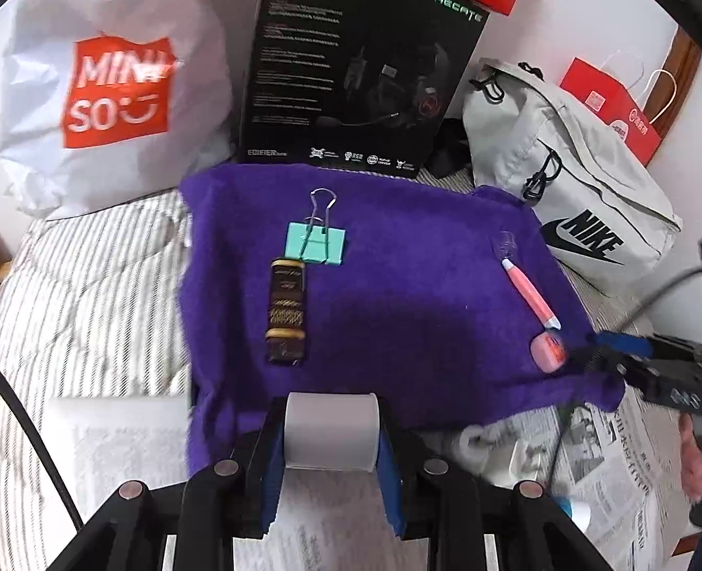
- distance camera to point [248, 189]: 9.5 inches
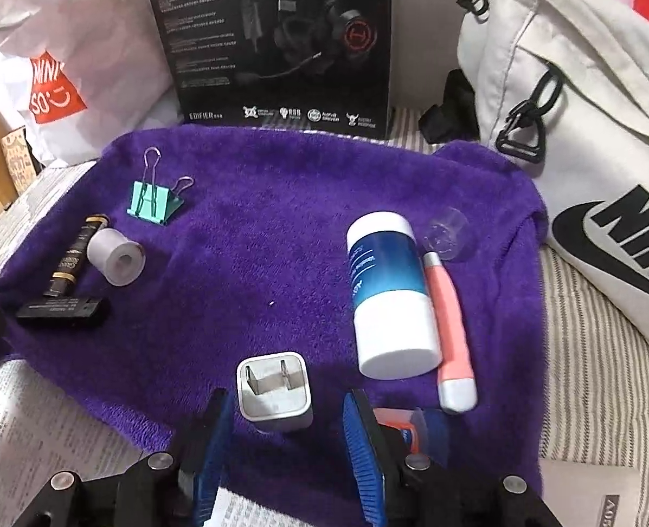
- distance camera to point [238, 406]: 5.4 inches
